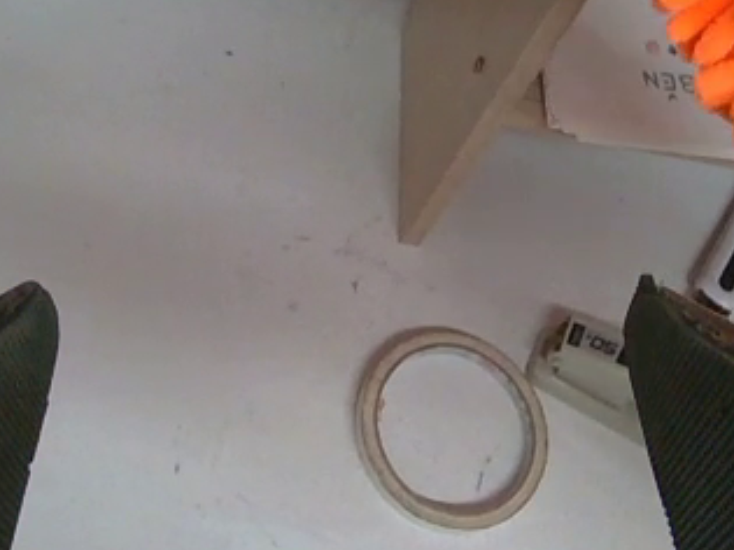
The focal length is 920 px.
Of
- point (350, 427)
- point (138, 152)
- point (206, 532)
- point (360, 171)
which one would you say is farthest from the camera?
point (360, 171)

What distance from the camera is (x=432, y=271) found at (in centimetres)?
47.3

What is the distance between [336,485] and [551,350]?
12.2 cm

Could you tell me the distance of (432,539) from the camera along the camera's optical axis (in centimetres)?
41.4

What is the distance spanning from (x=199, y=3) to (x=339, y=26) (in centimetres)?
8.2

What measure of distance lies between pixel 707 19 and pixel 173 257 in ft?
0.946

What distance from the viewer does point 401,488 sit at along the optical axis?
414mm

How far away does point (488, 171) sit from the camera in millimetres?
511

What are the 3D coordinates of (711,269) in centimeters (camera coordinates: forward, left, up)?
(51.3, -19.2, 0.4)

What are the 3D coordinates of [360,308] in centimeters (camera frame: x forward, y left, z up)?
(45.3, 0.4, -1.6)

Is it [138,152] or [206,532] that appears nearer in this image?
[206,532]

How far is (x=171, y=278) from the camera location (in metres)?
0.434

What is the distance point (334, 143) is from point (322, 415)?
0.151 m

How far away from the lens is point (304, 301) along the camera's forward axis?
44.7cm

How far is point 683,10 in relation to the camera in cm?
21.5

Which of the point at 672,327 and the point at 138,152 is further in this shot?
the point at 138,152

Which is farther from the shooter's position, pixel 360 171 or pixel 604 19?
pixel 360 171

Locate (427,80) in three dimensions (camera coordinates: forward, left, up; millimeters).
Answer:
(470, -31, 101)

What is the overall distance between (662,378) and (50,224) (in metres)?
0.353

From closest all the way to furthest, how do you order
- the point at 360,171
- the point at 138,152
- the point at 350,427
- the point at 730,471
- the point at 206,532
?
1. the point at 730,471
2. the point at 206,532
3. the point at 350,427
4. the point at 138,152
5. the point at 360,171

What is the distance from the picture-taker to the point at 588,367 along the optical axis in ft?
1.438

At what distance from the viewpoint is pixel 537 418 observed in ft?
1.468

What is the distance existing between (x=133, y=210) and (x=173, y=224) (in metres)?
0.020
